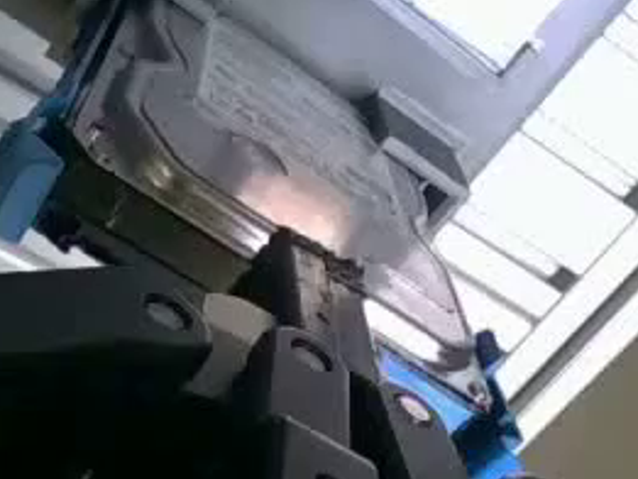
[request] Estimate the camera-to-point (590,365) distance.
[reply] About 0.381 metres.
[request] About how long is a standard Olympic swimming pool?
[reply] 50 metres
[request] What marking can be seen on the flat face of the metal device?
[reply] It has a pale label with rows of blurry, unreadable print.
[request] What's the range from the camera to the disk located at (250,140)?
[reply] About 0.216 metres.
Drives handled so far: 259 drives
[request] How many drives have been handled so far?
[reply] 259 drives
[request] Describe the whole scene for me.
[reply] The view is tilted and a little blurry, with black jointed gripper parts filling the lower left. Above them is a shiny metal device with blue pieces around its edges. Bright white panels and a pale grey surface fill much of the background.
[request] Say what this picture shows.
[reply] A dark gripper is at the edge of a silvery metal device that looks like a hard drive, held in a blue frame.
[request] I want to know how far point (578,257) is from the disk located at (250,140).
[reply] About 0.186 metres.
